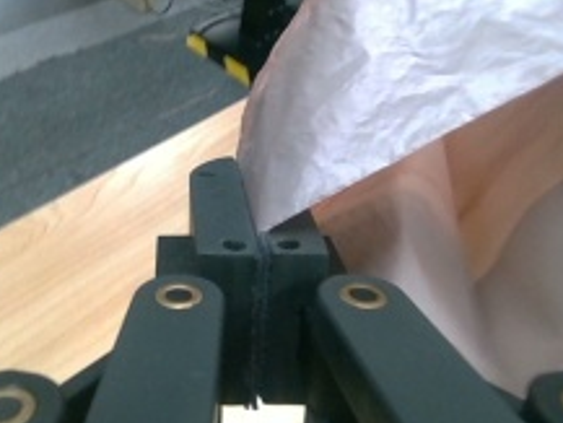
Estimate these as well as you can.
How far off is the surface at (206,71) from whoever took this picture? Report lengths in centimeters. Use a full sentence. The surface at (206,71) sits 154.4 centimeters from the camera.
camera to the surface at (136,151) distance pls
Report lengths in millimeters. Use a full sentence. Relative to the camera, the surface at (136,151) sits at a depth of 1291 millimeters.
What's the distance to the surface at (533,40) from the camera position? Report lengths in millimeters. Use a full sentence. The estimated depth of the surface at (533,40) from the camera is 88 millimeters.
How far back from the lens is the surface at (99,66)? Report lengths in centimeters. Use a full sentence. Seen from the camera, the surface at (99,66) lies at a depth of 148.0 centimeters.
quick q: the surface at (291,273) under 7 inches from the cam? Yes
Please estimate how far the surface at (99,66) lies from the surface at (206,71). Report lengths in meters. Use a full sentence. From the surface at (99,66) to the surface at (206,71) it is 0.297 meters.
